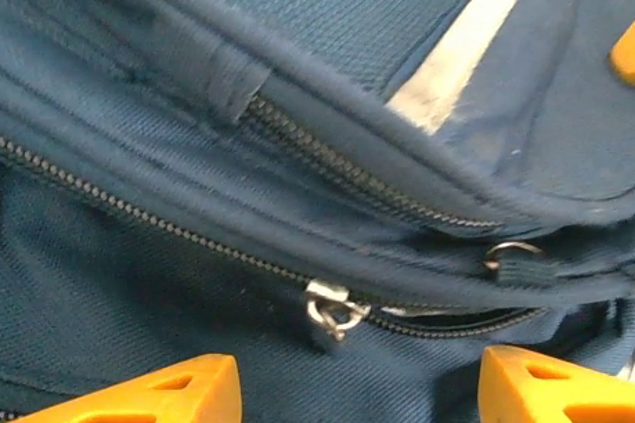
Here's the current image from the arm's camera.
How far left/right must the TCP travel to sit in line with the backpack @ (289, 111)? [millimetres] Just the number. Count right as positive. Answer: -11
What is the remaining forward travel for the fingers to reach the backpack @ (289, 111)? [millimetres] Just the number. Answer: 10
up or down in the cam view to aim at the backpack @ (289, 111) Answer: up
